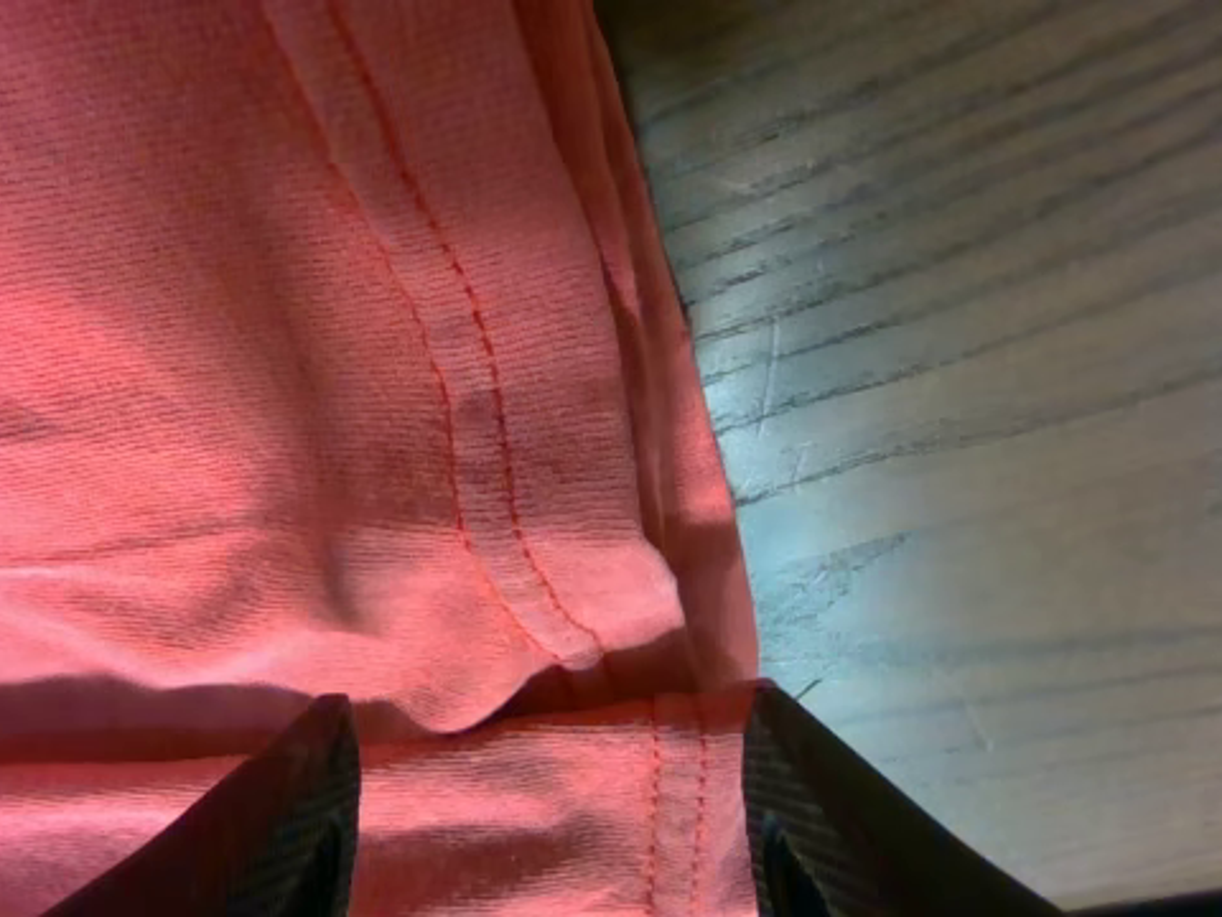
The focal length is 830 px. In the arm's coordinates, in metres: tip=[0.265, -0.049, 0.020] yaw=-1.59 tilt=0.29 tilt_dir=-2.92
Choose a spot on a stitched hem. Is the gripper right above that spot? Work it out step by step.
Stitched hem: pixel (479, 459)
Where the gripper would land: (534, 621)
Gap right in the picture ≈ -0.007 m
Gap up in the picture ≈ 0.027 m
Picture right, in the arm's axes = (cos(yaw), sin(yaw)) = (cos(-1.59), sin(-1.59)) = (-0.019, -1.000)
Picture up, in the arm's axes = (-sin(yaw), cos(yaw)) = (1.000, -0.019)
Move = gap right × picture right + gap up × picture up = -0.007 × (-0.019, -1.000) + 0.027 × (1.000, -0.019) = (0.027, 0.006) m
Target = tip + move = (0.265, -0.049) + (0.027, 0.006) = (0.292, -0.043) m
Length of the move = √(0.027² + 0.006²) = 0.028 m
Lined up (within 0.02 m)? 0.028 ≥ 0.02, so no
